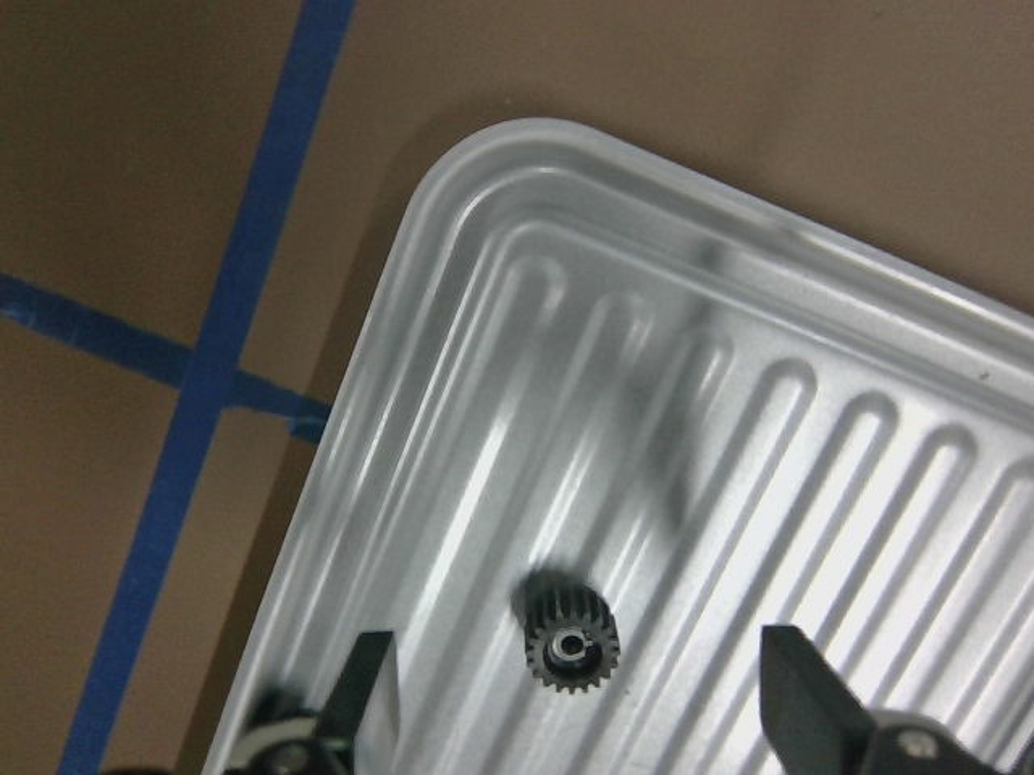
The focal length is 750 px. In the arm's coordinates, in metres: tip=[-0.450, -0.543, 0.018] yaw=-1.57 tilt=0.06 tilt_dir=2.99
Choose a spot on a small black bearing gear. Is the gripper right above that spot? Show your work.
Small black bearing gear: at (572, 646)
Going straight down, the gripper lands at: (574, 641)
Gap right in the image: about 0.000 m
Gap up in the image: about -0.002 m
Image right, in the arm's axes = (cos(yaw), sin(yaw)) = (cos(-1.57), sin(-1.57)) = (0.001, -1.000)
Image up, in the arm's axes = (-sin(yaw), cos(yaw)) = (1.000, 0.001)
Move = gap right * image right + gap up * image up = 0.000 * (0.001, -1.000) + (-0.002) * (1.000, 0.001) = (-0.002, 0.000) m
Target = tip + move = (-0.450, -0.543) + (-0.002, 0.000) = (-0.452, -0.543) m
Length of the move = sqrt((-0.002)^2 + 0.000^2) = 0.002 m
Lined up (within 0.02 m)? 0.002 < 0.02, so yes
